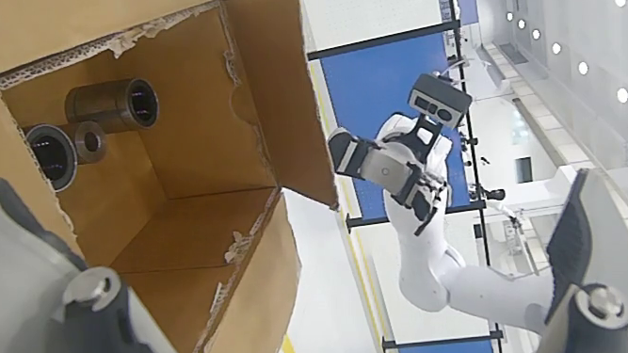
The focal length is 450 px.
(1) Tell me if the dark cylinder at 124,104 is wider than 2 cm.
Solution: Yes.
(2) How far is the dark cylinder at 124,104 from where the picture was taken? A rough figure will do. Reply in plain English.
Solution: 41 cm from the camera.
